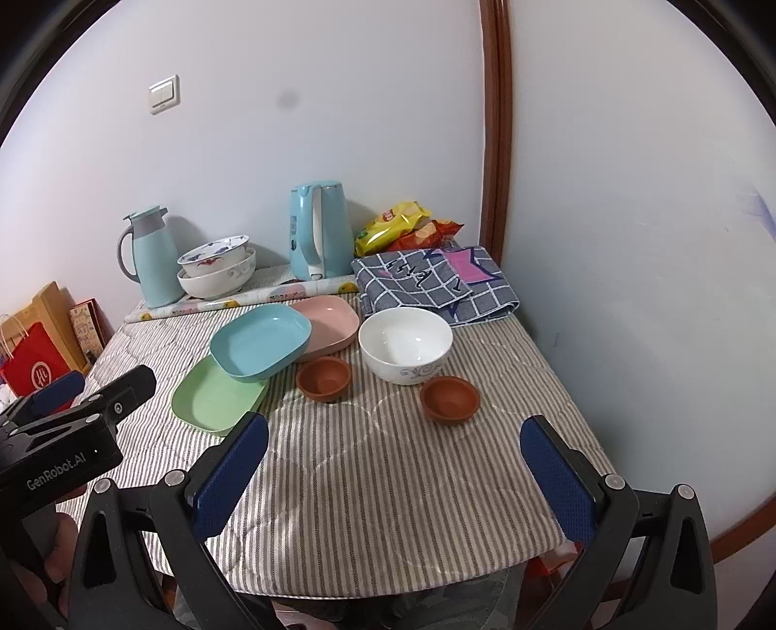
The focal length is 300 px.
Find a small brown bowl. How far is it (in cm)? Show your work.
Location: (448, 399)
Edges: (421, 401), (480, 401)
Apparent size = 480 - 421 = 59 px
Physical size: about 7.0 cm
Depth = focal length * physical size / apparent size = 300 * 7.0 / 59 = 35.6 cm
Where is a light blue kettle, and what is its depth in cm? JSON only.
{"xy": [321, 232], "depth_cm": 54.4}
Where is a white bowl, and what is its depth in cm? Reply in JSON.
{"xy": [405, 344], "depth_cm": 42.9}
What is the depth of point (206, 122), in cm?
47.0
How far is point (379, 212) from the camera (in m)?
0.694
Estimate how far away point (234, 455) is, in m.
0.079
